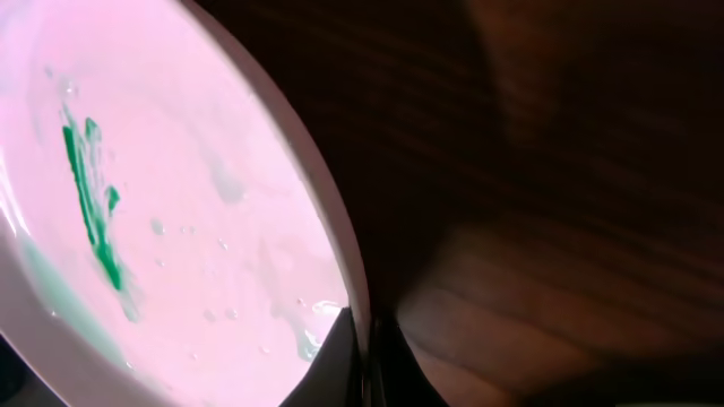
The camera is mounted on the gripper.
Nearer to camera: the plate at pixel (170,226), or point (714,239)? point (714,239)
Nearer to camera: point (59,44), or point (112,308)? point (59,44)
Nearer to camera: point (91,355), or point (174,155)? point (174,155)
how far the plate at pixel (170,226) from point (362,132) 7.9cm
Is point (362,132) less than 4.7cm from the camera? no
How far is point (83,48) from me, looking through this camera? 12.3cm
Point (174,155) is how far from point (91,355)? 12.1cm
